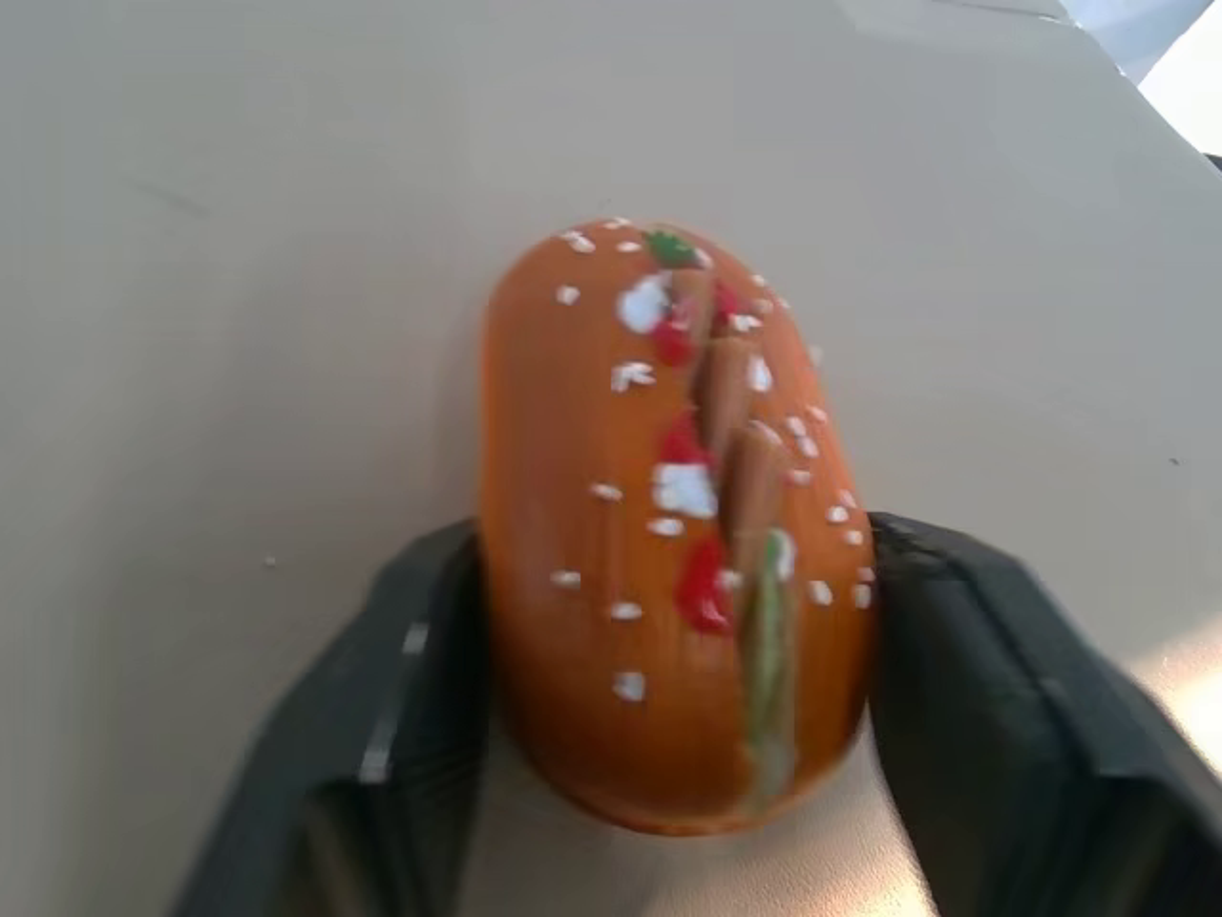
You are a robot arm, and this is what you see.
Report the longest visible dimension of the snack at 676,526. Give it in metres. 0.071 metres
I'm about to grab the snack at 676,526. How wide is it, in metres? 0.042 metres
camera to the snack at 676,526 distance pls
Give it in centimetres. 7.3 centimetres
